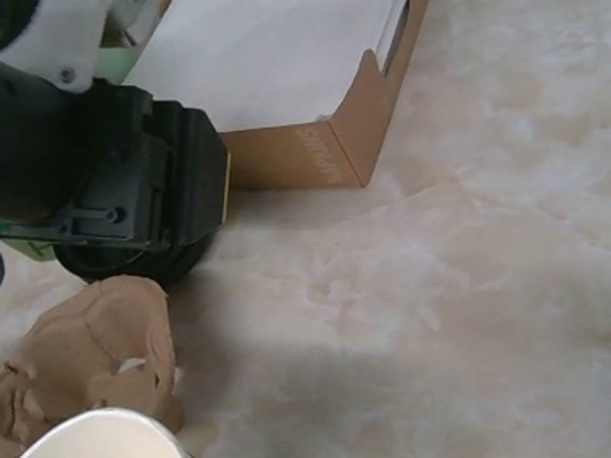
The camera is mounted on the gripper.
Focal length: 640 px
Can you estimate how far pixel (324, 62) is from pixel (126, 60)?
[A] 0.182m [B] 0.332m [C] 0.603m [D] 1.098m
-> [A] 0.182m
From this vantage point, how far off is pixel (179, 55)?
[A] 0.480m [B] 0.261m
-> [A] 0.480m
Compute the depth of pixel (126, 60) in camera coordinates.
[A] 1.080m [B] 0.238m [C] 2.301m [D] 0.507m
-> [D] 0.507m
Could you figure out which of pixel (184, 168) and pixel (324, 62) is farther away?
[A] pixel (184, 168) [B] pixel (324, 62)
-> [B] pixel (324, 62)
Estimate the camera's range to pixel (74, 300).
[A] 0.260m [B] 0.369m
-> [B] 0.369m
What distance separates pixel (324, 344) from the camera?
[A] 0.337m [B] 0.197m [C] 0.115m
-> [A] 0.337m
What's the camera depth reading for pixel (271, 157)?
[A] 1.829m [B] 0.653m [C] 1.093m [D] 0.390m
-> [D] 0.390m
